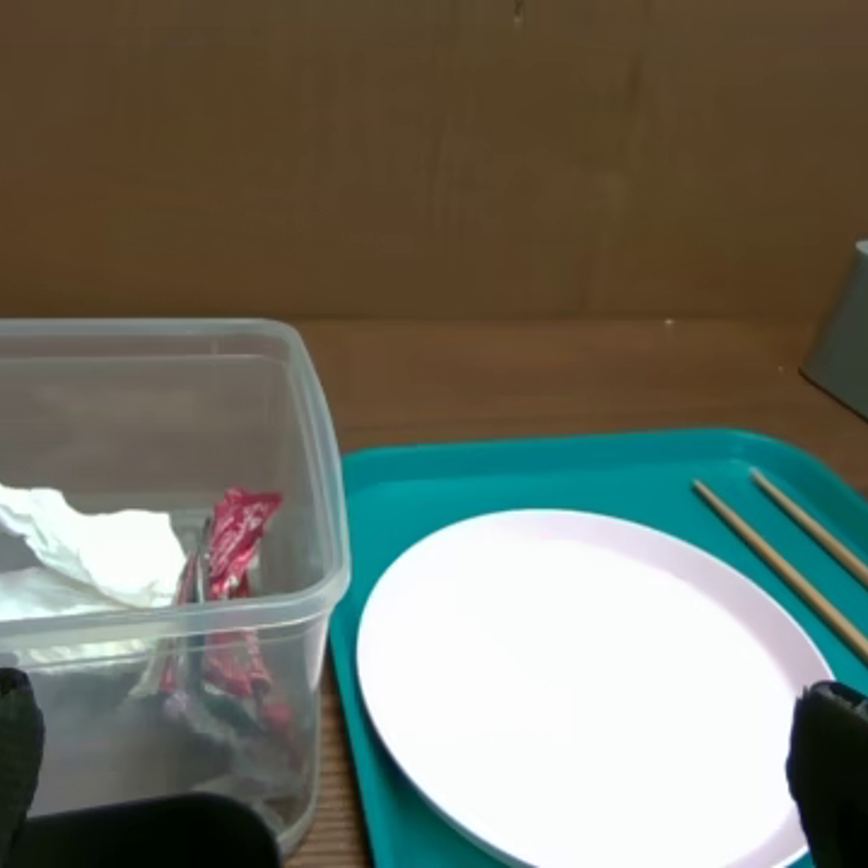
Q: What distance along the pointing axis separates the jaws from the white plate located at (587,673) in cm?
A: 16.9 cm
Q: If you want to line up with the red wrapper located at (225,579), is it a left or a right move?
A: Left
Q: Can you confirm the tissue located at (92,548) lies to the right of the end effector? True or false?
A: False
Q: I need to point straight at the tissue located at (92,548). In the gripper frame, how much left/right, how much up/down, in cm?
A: 12.2 cm left and 9.5 cm down
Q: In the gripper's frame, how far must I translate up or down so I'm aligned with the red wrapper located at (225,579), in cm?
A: 10.6 cm down
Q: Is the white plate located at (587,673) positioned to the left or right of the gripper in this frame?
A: Right
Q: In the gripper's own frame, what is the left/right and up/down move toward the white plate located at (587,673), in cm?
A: 6.8 cm right and 15.2 cm down
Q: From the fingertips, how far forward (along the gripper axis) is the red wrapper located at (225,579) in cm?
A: 17.0 cm
